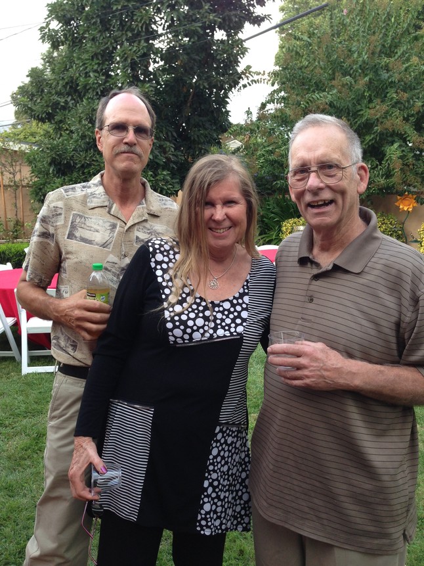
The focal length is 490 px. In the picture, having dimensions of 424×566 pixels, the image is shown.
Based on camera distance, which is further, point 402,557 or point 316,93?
point 316,93

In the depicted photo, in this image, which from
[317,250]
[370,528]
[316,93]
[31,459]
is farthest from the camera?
[316,93]

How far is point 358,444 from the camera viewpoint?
1.72 meters

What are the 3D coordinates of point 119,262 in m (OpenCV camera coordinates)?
(-0.44, -0.10, 2.31)

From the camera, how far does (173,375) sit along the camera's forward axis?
190cm

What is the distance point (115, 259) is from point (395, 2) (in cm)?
1123

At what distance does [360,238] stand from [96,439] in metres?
1.46

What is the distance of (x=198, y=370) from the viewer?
190cm

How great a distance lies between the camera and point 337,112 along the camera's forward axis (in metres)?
11.1

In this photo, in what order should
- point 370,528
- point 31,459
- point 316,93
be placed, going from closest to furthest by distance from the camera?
point 370,528 → point 31,459 → point 316,93

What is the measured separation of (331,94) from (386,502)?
10.5 meters

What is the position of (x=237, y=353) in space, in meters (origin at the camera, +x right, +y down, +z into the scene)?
(0.10, 0.28, 1.95)

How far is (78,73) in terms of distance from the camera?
10992 mm

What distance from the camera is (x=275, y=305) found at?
206 centimetres

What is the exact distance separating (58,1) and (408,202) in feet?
29.4

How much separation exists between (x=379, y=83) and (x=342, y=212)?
10.1m

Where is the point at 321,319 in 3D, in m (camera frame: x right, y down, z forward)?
(0.42, 0.14, 1.85)

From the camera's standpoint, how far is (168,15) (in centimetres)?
1021

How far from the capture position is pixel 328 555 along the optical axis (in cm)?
180

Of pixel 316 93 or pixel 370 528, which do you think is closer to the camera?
pixel 370 528

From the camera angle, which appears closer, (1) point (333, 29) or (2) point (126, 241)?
(2) point (126, 241)

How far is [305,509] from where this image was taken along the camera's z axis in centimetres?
183

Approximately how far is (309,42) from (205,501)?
39.4 feet
